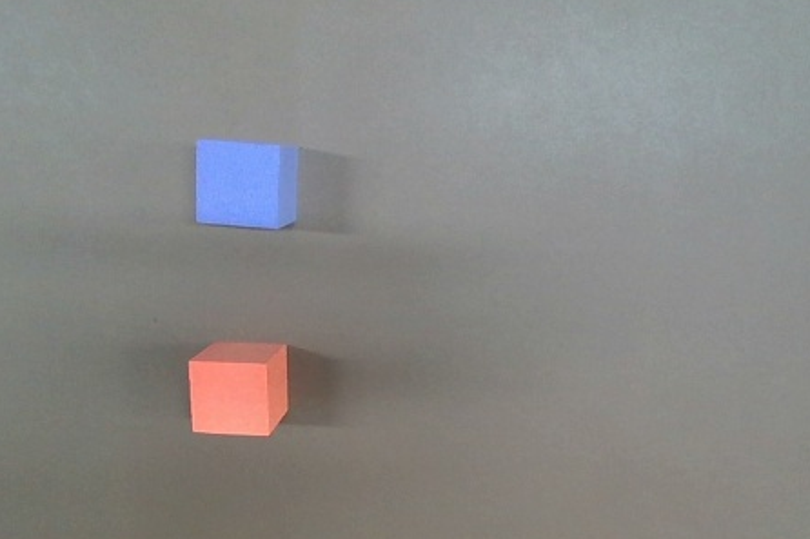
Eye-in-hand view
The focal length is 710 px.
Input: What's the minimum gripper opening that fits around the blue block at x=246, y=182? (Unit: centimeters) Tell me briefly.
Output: In reality, the blue block at x=246, y=182 is 7.2cm wide.
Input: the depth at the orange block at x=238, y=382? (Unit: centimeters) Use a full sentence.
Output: Measured from the camera, the orange block at x=238, y=382 is 54.1cm away.
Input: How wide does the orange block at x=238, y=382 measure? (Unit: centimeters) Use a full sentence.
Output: The physical width of the orange block at x=238, y=382 comes out to 7.2cm.
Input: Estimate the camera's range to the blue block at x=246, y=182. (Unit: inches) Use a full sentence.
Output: The camera sees the blue block at x=246, y=182 at a depth of 19.7in.
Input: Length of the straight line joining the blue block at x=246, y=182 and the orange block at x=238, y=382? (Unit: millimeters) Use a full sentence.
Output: The vector from the blue block at x=246, y=182 to the orange block at x=238, y=382 has a length of 152mm.
